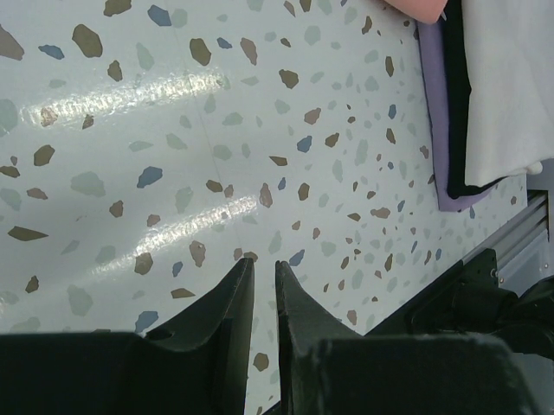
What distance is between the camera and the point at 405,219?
15.23 inches

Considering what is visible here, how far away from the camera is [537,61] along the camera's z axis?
0.377m

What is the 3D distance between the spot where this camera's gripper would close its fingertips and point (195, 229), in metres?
0.120

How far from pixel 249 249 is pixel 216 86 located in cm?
13.0

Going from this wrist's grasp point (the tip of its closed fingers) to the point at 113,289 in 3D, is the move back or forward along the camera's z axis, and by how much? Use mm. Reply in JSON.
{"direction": "forward", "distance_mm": 78}

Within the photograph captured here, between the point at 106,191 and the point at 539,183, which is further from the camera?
the point at 539,183

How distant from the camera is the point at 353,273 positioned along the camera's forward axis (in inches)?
13.79

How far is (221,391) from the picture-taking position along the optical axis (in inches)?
2.56

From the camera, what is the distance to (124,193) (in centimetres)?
22.3

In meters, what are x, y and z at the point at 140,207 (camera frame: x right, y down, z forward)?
(-0.097, -0.002, 0.230)

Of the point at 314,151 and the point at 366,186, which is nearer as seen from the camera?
the point at 314,151

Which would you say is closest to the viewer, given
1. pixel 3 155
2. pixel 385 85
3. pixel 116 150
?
pixel 3 155

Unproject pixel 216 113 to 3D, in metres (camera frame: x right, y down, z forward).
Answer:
(-0.049, -0.072, 0.252)

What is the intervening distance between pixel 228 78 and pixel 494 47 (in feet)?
0.862

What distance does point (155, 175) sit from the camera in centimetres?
23.3

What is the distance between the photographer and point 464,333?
423 millimetres

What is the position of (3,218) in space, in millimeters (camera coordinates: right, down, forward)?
(-159, 5, 190)

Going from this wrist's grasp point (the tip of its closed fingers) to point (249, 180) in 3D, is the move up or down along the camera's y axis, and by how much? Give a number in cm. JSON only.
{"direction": "up", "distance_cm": 4.9}

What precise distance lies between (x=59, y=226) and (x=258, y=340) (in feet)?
0.589

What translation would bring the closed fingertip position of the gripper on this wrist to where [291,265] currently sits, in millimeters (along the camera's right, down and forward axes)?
(16, 26, 157)

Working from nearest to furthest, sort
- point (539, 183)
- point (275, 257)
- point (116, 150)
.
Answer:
point (116, 150)
point (275, 257)
point (539, 183)

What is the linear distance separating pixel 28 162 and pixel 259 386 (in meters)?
0.248

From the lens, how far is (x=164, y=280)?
244 mm

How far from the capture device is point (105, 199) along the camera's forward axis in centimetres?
21.7

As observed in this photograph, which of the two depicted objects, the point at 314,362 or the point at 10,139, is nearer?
the point at 314,362

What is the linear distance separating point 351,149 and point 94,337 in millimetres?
317
